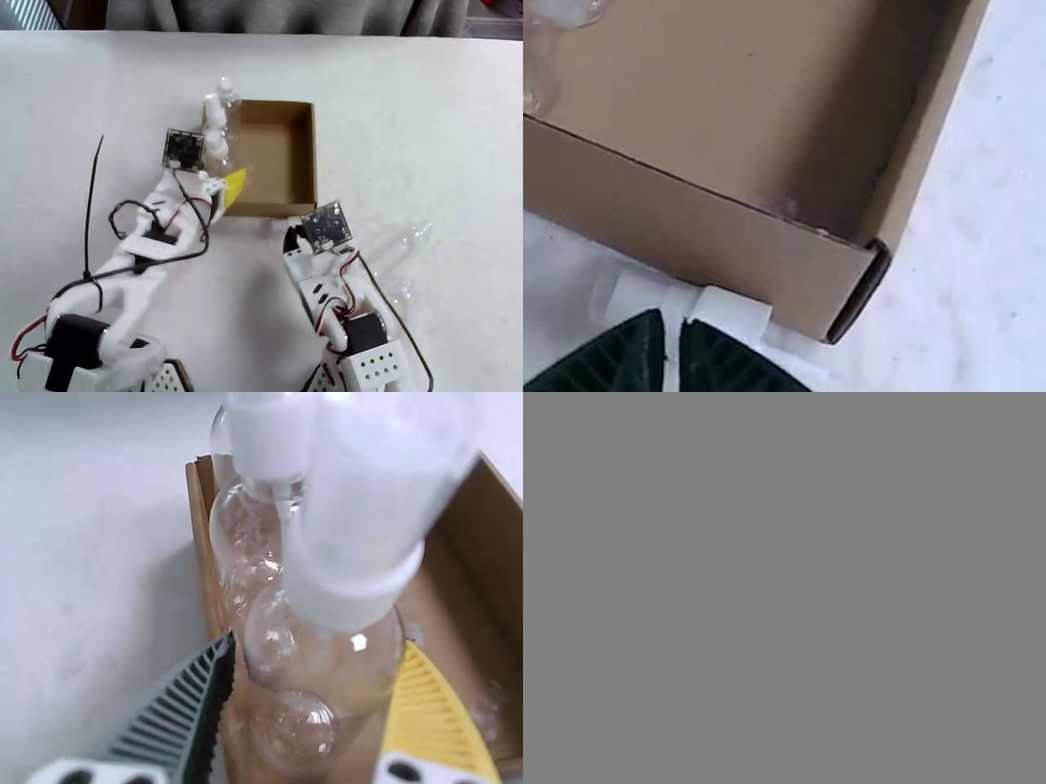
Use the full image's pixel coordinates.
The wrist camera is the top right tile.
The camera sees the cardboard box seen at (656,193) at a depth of 18 cm.
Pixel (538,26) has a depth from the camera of 25 cm.
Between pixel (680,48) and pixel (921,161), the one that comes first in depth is pixel (921,161).
